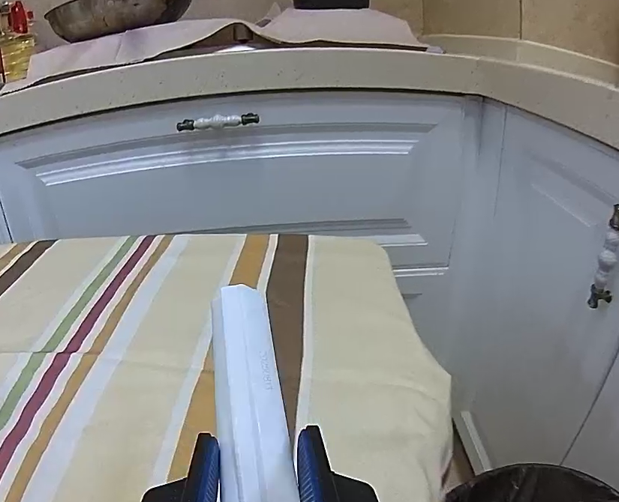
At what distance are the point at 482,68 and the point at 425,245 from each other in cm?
32.4

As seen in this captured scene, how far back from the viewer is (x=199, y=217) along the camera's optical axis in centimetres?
71.1

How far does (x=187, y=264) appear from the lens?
402mm

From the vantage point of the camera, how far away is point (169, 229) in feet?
2.33

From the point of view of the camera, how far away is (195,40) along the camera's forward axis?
0.64 meters

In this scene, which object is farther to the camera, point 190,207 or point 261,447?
point 190,207

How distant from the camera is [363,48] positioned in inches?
25.74

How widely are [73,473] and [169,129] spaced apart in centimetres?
54.9

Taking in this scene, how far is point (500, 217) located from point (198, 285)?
1.671ft

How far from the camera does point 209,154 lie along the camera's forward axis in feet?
2.22

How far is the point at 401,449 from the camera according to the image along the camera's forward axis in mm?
213

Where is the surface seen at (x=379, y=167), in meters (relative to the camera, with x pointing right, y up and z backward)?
(0.111, 0.134, -0.721)

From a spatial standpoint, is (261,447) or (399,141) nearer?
(261,447)

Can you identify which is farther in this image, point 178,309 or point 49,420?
point 178,309

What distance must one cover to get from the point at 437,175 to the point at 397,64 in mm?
198

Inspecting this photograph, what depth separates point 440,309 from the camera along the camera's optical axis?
860 millimetres

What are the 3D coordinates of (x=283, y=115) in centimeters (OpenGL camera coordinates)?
(-3.5, 20.3, -66.4)

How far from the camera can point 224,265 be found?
0.40 metres

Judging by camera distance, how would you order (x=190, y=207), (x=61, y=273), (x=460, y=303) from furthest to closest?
(x=460, y=303) → (x=190, y=207) → (x=61, y=273)

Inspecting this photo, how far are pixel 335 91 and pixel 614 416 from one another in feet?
1.84

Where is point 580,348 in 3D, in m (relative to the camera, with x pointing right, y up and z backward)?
(0.334, -0.102, -0.484)

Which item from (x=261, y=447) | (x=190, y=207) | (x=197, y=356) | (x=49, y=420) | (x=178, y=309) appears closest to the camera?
(x=261, y=447)

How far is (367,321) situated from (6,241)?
2.177 feet
